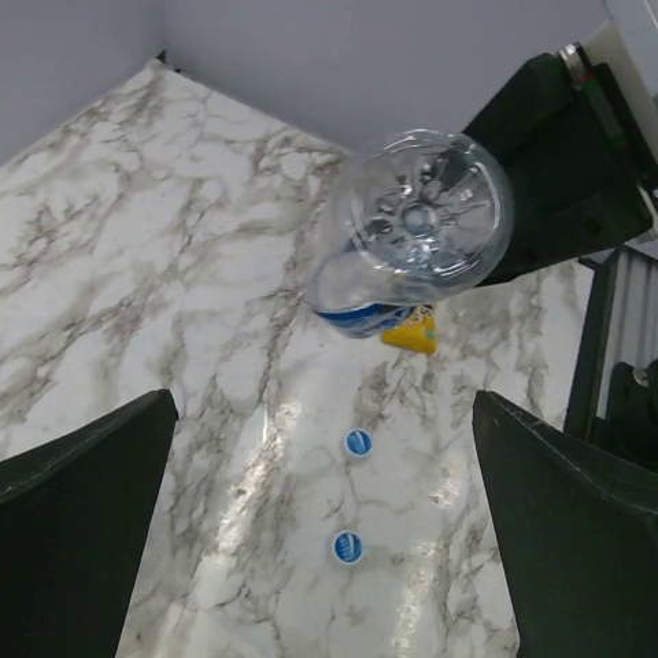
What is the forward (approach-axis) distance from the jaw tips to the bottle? Roughly 0.064 m
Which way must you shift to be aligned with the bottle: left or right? Right
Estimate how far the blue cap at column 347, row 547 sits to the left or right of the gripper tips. Right by 0.010 m
